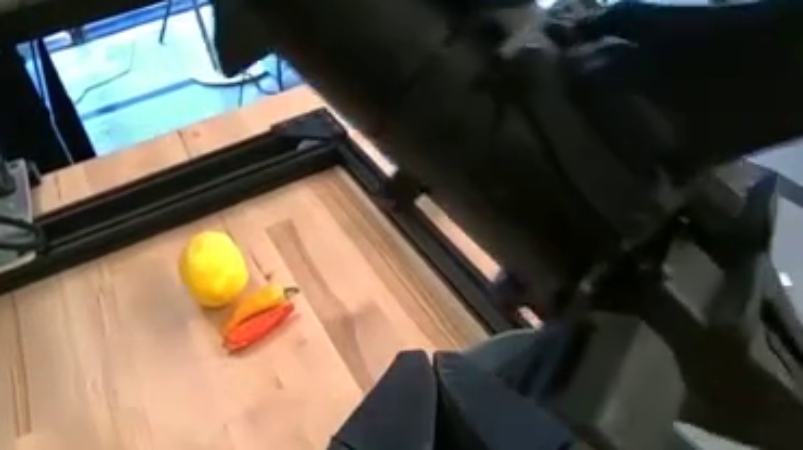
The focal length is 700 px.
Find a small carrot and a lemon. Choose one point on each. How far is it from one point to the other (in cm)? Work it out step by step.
Small carrot: pixel (258, 325), depth ≈ 51.4 cm
Lemon: pixel (215, 273), depth ≈ 52.4 cm
Gap in the image plane ≈ 5.1 cm
Depth gap = 52.4 - 51.4 = 1.0 cm
Distance = √(gap in the image plane² + depth gap²) = √(5.1² + 1.0²) = 5.2 cm
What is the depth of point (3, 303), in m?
0.589
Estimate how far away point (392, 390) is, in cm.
8.8
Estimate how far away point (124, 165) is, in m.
0.743
